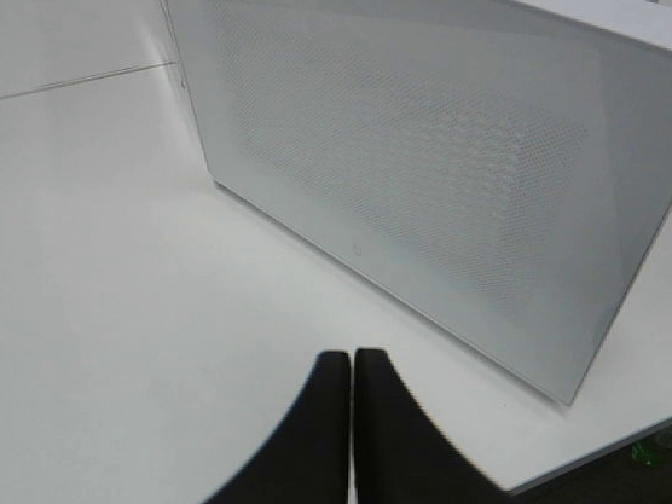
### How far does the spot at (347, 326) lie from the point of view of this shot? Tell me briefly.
The distance from the camera to the spot at (347, 326) is 17.0 in.

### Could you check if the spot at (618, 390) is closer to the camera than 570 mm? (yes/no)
Yes

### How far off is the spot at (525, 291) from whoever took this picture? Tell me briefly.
Along the camera's viewing axis, the spot at (525, 291) is 12.7 in out.

